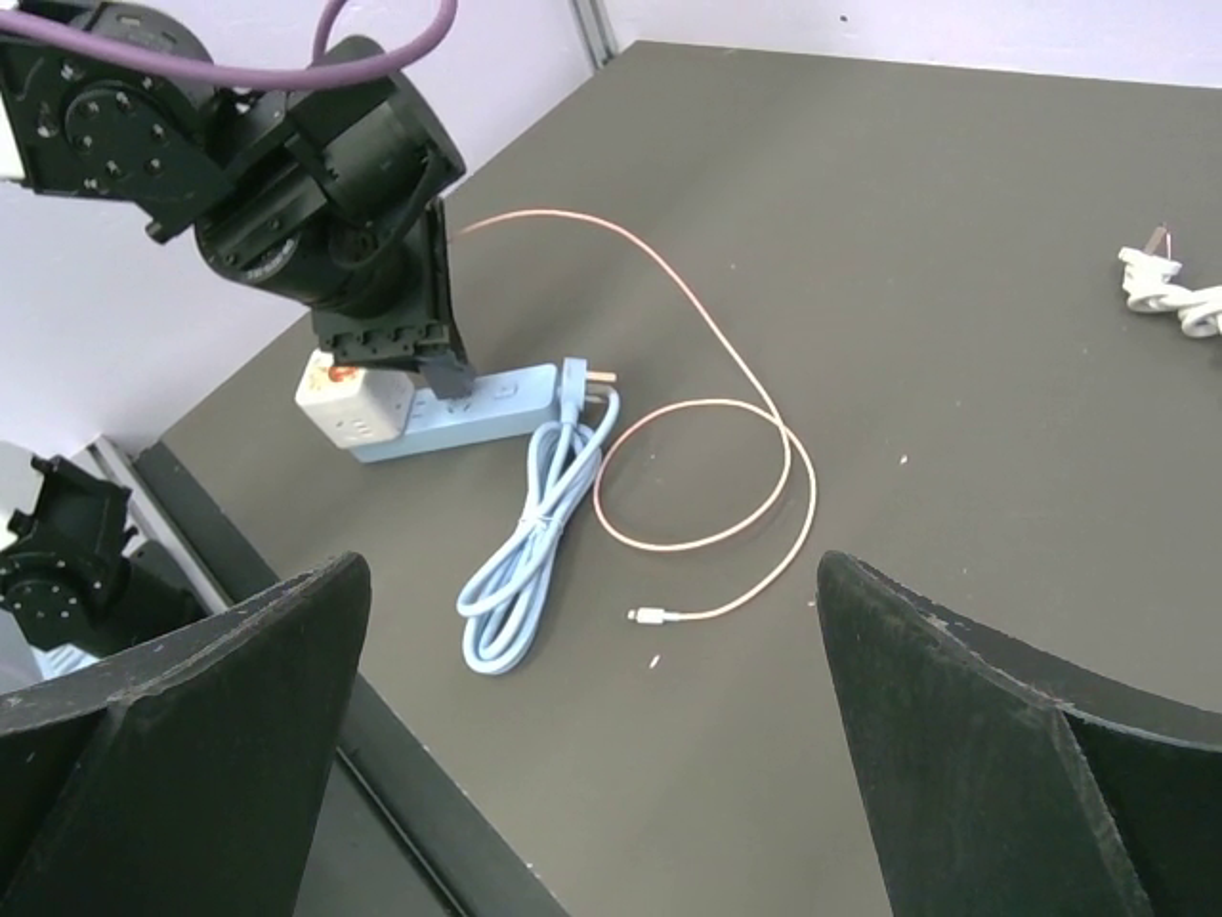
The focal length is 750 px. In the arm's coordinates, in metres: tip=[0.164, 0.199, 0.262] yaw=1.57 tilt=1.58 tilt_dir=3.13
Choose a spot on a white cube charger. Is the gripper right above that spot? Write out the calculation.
White cube charger: at (358, 405)
Where the gripper would land: (768, 863)
Error right in the picture ≈ -0.230 m
Error up in the picture ≈ 0.286 m
Picture right, in the arm's axes = (cos(yaw), sin(yaw)) = (cos(1.57), sin(1.57)) = (0.001, 1.000)
Picture up, in the arm's axes = (-sin(yaw), cos(yaw)) = (-1.000, 0.001)
Move = error right * picture right + error up * picture up = -0.230 * (0.001, 1.000) + 0.286 * (-1.000, 0.001) = (-0.286, -0.230) m
New position = tip + move = (0.164, 0.199) + (-0.286, -0.230) = (-0.122, -0.031) m
Length of the move = sqrt((-0.286)^2 + (-0.230)^2) = 0.367 m
Lined up (within 0.02 m)? 0.367 >= 0.02, so no
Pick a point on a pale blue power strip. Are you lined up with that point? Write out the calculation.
Pale blue power strip: at (510, 402)
Where the gripper would land: (768, 863)
Error right in the picture ≈ -0.135 m
Error up in the picture ≈ 0.300 m
Picture right, in the arm's axes = (cos(yaw), sin(yaw)) = (cos(1.57), sin(1.57)) = (0.001, 1.000)
Picture up, in the arm's axes = (-sin(yaw), cos(yaw)) = (-1.000, 0.001)
Move = error right * picture right + error up * picture up = -0.135 * (0.001, 1.000) + 0.300 * (-1.000, 0.001) = (-0.300, -0.135) m
New position = tip + move = (0.164, 0.199) + (-0.300, -0.135) = (-0.136, 0.064) m
Length of the move = sqrt((-0.300)^2 + (-0.135)^2) = 0.329 m
Lined up (within 0.02 m)? 0.329 >= 0.02, so no
